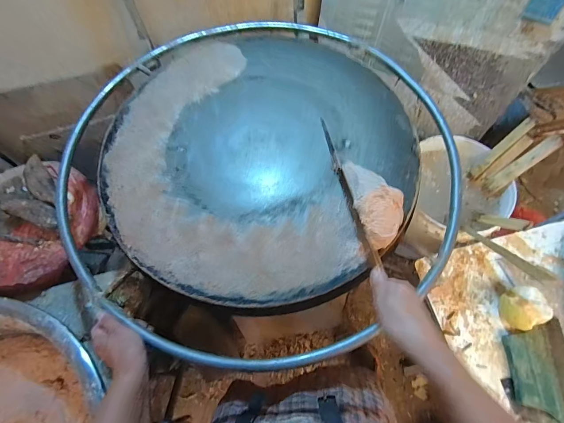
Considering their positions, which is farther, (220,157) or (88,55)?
(88,55)

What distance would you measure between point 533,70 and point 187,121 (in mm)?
845

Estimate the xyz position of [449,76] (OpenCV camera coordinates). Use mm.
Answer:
(480, -386, 859)

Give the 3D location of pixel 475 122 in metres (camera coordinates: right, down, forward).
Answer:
(0.584, -0.268, 0.904)

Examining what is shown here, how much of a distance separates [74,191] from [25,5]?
1.650 ft

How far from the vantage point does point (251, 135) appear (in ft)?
2.043

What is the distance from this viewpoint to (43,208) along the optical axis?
0.694 meters

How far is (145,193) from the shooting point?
0.571 metres

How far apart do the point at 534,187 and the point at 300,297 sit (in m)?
1.659

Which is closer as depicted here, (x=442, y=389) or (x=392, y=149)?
(x=442, y=389)

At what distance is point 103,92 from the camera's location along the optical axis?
71.3 centimetres

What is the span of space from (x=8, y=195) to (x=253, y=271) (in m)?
0.689

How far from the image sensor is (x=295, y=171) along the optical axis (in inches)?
23.16

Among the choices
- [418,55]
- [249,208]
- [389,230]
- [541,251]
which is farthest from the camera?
[418,55]

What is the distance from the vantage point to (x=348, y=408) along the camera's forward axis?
1.803 feet

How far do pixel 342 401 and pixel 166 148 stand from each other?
0.606 m

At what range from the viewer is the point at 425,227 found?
0.751 meters

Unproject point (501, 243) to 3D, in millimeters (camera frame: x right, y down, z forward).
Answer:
(526, 77, 719)

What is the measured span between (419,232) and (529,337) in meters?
0.299

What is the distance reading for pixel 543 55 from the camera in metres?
0.712

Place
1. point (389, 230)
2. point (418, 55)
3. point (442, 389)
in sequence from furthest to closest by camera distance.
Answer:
1. point (418, 55)
2. point (389, 230)
3. point (442, 389)

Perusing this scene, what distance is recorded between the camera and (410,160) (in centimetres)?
58.9

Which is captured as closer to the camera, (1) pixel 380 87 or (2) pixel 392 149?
(2) pixel 392 149
